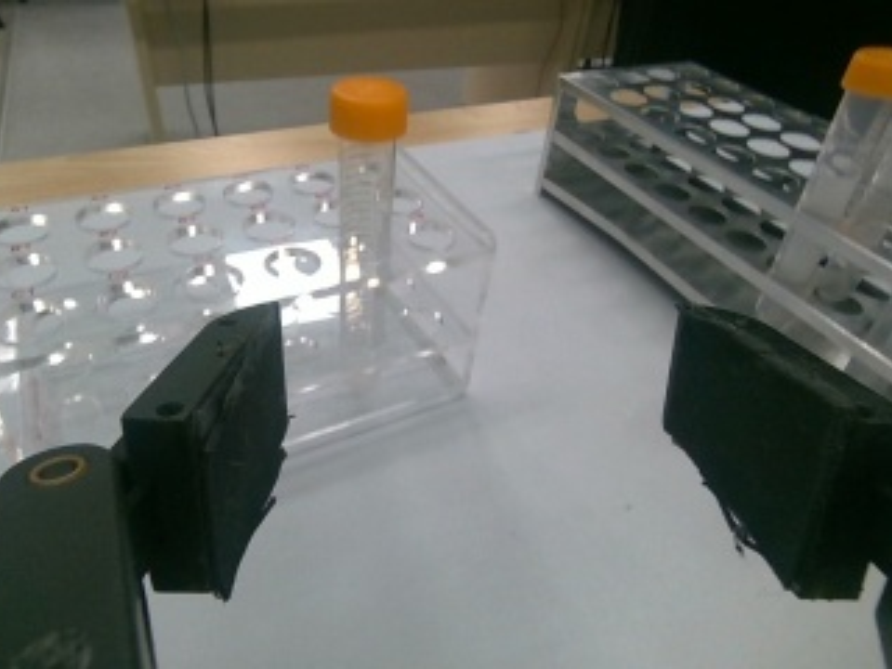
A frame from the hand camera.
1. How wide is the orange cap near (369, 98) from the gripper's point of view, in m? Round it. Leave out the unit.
0.02
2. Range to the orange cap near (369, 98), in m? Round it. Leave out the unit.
0.16
